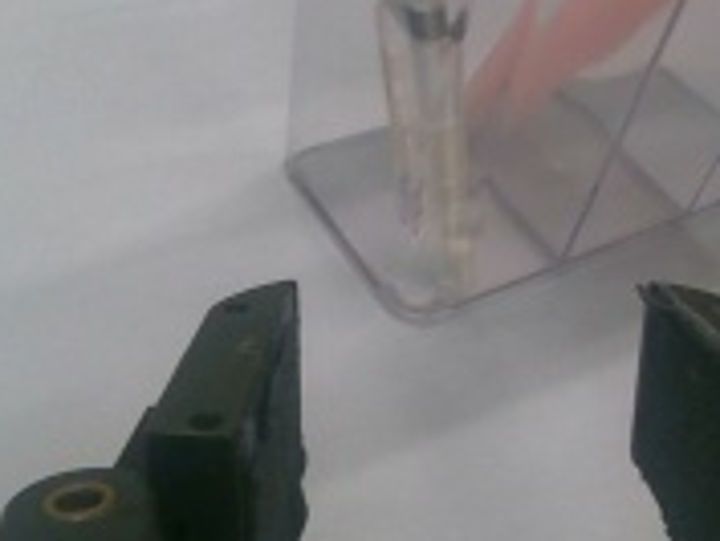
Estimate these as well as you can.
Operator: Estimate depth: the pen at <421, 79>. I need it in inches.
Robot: 6.7 in.
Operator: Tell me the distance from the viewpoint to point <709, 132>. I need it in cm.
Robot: 19.7 cm.
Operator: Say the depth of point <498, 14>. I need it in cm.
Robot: 15.3 cm.
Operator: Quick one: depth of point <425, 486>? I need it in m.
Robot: 0.164 m.
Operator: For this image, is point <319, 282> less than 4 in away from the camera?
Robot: No.
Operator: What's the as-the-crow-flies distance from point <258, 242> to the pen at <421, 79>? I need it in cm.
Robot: 5.4 cm.
